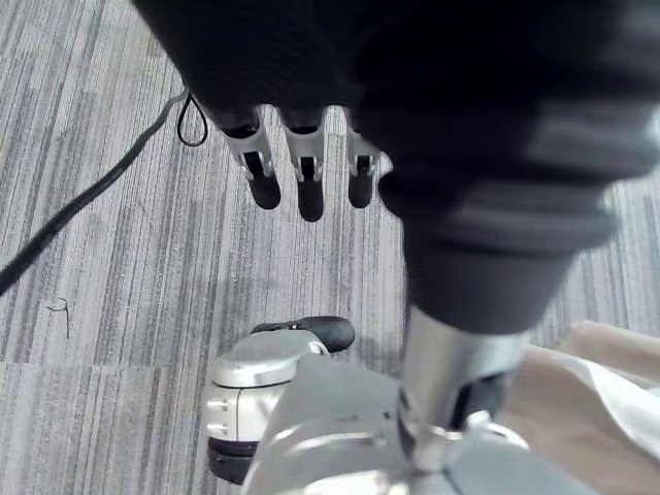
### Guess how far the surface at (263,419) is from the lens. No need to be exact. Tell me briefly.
About 236 mm.

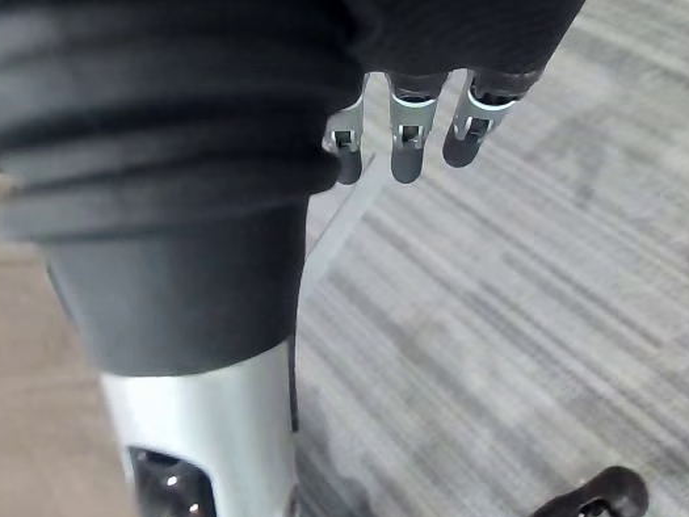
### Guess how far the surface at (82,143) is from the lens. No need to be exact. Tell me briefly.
About 44 mm.

